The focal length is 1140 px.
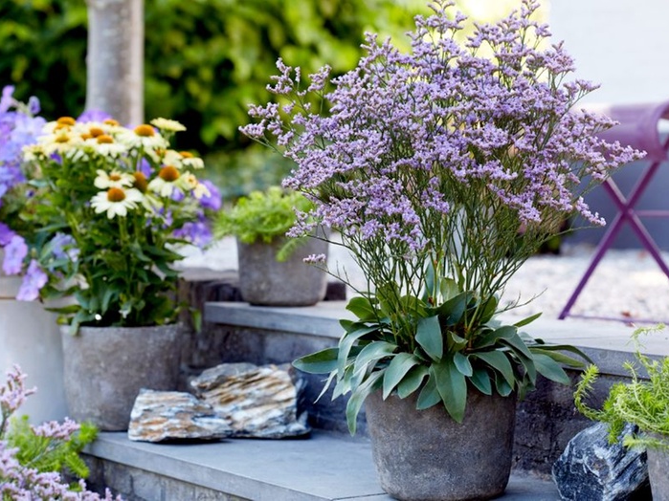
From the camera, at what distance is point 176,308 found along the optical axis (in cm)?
312

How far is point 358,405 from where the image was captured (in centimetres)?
211

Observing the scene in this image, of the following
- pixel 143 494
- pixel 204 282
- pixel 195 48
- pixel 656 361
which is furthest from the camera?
pixel 195 48

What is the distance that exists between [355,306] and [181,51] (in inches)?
167

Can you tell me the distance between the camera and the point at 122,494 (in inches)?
111

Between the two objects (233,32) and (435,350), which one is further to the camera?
(233,32)

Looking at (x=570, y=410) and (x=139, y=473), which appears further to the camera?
(x=139, y=473)

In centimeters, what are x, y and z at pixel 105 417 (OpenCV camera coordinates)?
(-59, 43, 291)

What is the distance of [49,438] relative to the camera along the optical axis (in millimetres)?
2477

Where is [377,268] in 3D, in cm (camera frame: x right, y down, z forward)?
(8, 3, 209)

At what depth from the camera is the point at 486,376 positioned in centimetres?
209

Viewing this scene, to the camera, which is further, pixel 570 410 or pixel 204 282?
pixel 204 282

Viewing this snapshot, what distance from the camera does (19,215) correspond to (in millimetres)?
2998

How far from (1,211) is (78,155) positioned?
369mm

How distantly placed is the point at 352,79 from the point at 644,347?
0.74m

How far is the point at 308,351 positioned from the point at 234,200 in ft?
10.2

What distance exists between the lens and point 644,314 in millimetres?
3665

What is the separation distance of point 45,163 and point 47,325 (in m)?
0.48

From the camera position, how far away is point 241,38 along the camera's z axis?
20.4 ft

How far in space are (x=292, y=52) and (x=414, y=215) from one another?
4458mm

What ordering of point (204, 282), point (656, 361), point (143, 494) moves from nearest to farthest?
point (656, 361) < point (143, 494) < point (204, 282)

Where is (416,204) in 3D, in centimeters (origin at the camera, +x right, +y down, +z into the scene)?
(15, -8, 207)

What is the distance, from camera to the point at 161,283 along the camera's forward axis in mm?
2930
